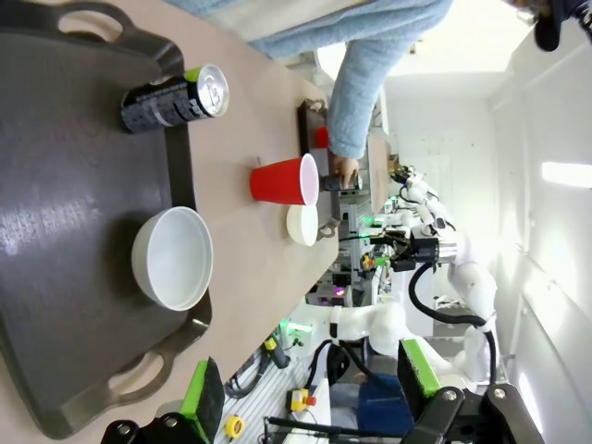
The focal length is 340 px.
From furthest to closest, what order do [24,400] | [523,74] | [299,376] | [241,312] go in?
1. [523,74]
2. [299,376]
3. [241,312]
4. [24,400]

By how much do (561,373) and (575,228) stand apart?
1.464 m

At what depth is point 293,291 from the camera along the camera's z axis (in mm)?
795

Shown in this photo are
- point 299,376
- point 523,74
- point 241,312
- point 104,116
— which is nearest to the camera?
point 104,116

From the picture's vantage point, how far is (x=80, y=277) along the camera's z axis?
288mm

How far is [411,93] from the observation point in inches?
174.51

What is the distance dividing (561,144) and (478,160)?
206.4cm

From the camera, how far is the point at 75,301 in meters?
0.281

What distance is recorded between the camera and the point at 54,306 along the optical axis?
0.255 meters

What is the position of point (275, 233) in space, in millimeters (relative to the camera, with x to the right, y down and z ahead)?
(-28, 9, 714)

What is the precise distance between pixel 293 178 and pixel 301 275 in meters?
0.360

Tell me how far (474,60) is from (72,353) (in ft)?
15.081

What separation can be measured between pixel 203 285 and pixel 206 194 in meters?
0.162

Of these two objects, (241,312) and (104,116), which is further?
(241,312)

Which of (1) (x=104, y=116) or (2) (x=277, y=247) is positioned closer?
(1) (x=104, y=116)

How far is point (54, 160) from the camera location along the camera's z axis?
25.3cm

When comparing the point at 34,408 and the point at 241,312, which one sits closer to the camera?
the point at 34,408

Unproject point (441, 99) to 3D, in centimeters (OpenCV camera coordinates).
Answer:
(231.8, -196.6, 446.5)

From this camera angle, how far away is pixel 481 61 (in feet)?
10.995

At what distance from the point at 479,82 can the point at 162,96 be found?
4.738 meters

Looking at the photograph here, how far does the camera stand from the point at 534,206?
3178 millimetres

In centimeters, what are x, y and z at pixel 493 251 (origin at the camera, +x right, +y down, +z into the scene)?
(321.7, 34.3, 459.4)

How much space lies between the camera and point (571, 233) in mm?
2384
